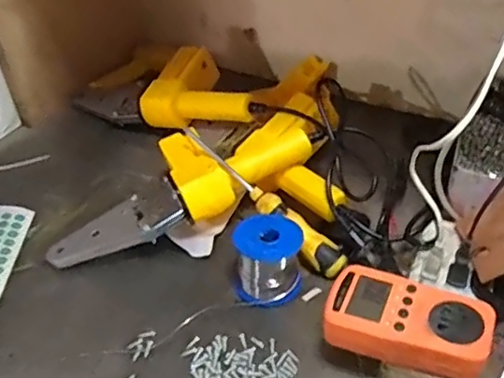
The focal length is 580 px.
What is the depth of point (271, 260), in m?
0.51
